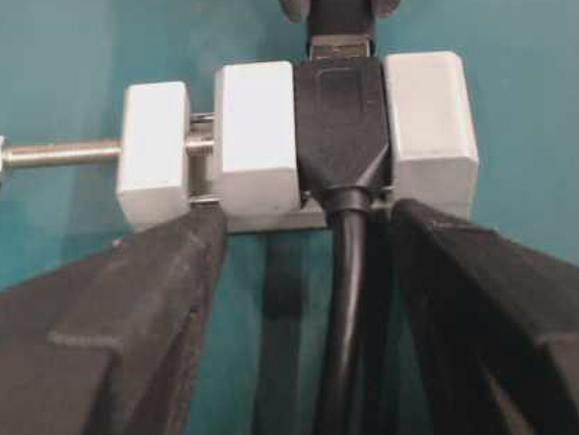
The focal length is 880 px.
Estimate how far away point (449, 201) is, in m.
0.160
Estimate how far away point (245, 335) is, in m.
0.146
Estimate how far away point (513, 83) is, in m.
0.173
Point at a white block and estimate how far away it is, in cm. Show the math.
Position in the image: (431, 117)
Endpoints: (392, 138), (473, 132)
Size in pixels = √((473 - 392)² + (138 - 132)²) = 81 px
Real size ≈ 1.4 cm
Distance from the camera = focal length × real size / size in pixels = 880 × 1.4 / 81 = 15.2 cm
